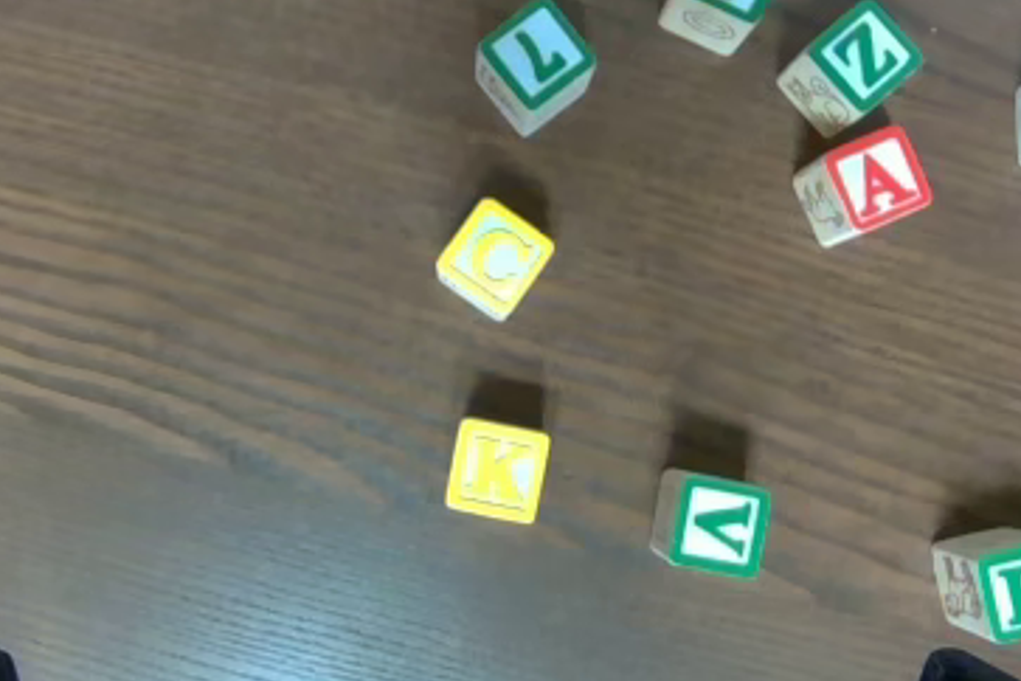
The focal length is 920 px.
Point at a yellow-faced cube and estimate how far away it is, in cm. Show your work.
Position in the image: (502, 451)
Edge pixels: (488, 515), (507, 427)
Span in pixels = sqrt((507 - 488)^2 + (515 - 427)^2) = 90 px
Physical span ≈ 3.0 cm
Depth = focal length * physical span / span in pixels = 920 * 3.0 / 90 = 30.7 cm
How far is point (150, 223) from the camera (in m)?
0.34
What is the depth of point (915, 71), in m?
0.34
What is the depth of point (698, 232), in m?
0.34
